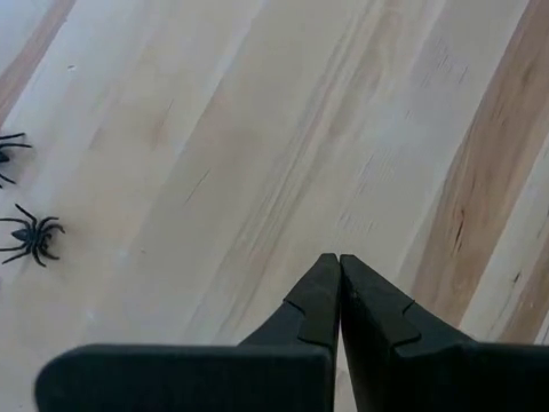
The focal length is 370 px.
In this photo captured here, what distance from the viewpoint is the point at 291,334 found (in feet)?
0.20

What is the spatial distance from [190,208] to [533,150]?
196 millimetres

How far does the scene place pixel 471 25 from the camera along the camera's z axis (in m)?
0.20

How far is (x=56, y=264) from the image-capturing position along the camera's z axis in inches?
7.88

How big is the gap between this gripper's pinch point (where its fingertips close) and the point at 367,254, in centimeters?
9.6

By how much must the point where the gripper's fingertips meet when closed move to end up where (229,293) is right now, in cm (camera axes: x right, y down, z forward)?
(-4.3, 2.6, 9.0)

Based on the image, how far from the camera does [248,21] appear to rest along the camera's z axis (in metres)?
0.21

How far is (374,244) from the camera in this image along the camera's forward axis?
19.9 cm

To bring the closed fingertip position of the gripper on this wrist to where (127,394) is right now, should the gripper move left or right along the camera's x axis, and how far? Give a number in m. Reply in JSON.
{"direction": "left", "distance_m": 0.034}

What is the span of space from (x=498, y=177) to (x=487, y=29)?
87 mm

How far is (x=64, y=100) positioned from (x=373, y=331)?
20.4 cm

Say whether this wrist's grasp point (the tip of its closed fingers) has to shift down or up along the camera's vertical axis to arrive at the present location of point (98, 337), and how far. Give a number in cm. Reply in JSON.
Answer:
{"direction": "down", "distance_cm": 4.8}

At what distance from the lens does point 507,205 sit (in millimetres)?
199

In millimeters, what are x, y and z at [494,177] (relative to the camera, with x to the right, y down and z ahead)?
(125, -16, 200)

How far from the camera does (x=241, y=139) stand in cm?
20.3

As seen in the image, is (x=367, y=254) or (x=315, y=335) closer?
(x=315, y=335)

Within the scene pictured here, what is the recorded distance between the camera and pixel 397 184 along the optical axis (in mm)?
200

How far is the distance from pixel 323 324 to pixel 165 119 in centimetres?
16.8

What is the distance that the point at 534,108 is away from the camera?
20.1cm

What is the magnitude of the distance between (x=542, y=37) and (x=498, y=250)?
0.421ft

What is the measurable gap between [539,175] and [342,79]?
126 millimetres

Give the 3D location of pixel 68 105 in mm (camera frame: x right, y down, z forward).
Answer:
(-108, -53, 205)

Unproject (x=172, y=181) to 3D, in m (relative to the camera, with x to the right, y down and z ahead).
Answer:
(-0.054, -0.013, 0.202)

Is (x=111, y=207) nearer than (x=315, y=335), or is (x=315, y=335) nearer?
(x=315, y=335)

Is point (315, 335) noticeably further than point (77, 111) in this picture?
No
